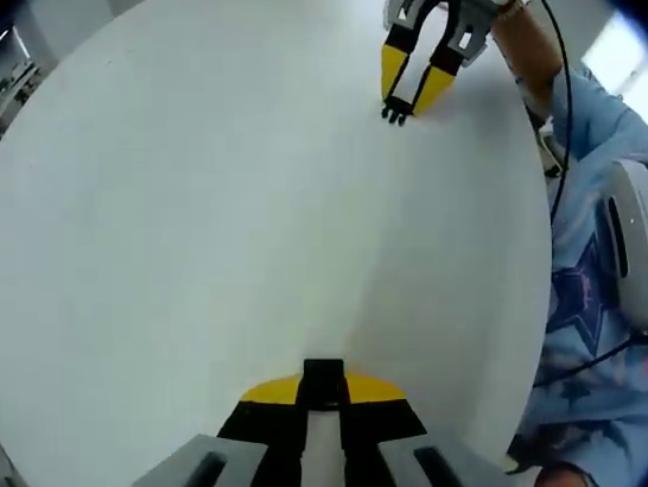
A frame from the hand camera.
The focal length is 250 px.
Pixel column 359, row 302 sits 13.3cm from the camera.
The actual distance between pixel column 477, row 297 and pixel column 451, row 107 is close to 18.1cm.
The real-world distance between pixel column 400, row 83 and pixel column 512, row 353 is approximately 24.8cm.
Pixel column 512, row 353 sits 13.0cm from the camera.
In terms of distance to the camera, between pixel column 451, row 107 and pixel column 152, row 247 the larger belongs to pixel column 451, row 107.
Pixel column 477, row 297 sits 14.0cm from the camera.
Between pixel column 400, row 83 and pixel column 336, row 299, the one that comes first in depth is pixel column 336, row 299.
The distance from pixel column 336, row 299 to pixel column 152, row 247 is 11.7cm.
